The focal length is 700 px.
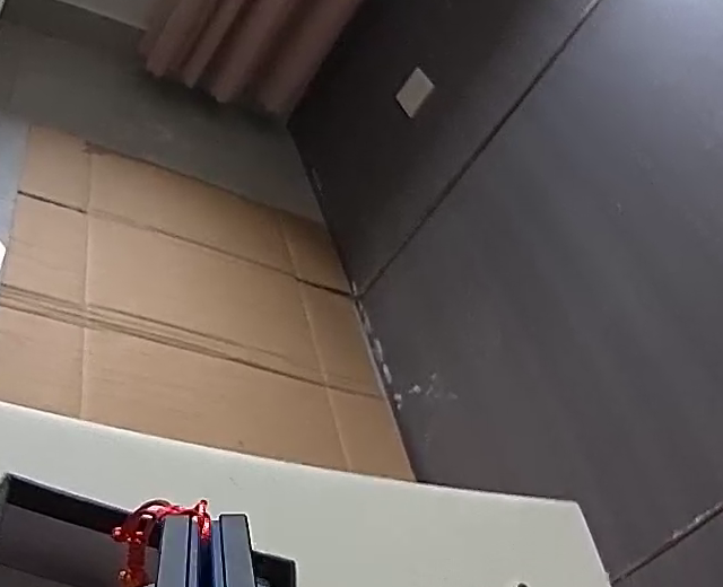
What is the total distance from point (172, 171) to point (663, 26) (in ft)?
3.149

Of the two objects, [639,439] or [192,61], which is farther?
[192,61]

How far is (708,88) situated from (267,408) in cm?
80.2

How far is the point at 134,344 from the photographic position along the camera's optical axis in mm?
953

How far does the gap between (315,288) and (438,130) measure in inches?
15.42

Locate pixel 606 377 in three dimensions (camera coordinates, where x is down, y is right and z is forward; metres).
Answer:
(0.104, 0.332, 0.890)

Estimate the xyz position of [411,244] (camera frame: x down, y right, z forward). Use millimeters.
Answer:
(-92, 96, 1304)

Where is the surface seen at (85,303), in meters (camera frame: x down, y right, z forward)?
(0.011, -0.397, 0.950)

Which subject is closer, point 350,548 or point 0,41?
point 350,548

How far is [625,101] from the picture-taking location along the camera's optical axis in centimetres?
97.5

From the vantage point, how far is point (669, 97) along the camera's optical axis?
35.75 inches

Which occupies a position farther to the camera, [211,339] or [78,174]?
[78,174]

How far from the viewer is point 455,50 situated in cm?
133.5

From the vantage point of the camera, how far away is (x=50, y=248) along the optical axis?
98.3 centimetres

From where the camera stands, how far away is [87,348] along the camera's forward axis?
2.932ft

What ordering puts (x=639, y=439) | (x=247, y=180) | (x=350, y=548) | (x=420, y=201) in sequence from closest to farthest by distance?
(x=350, y=548) → (x=639, y=439) → (x=420, y=201) → (x=247, y=180)

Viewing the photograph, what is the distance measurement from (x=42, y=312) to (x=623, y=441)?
0.796 m

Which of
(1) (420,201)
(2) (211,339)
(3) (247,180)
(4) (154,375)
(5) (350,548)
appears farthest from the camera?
(3) (247,180)

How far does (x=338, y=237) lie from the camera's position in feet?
4.930

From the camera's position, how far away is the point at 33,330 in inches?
33.65

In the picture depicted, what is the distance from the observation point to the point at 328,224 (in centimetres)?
155.9

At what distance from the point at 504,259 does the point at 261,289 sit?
43.4 centimetres

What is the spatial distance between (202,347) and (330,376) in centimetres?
24.1
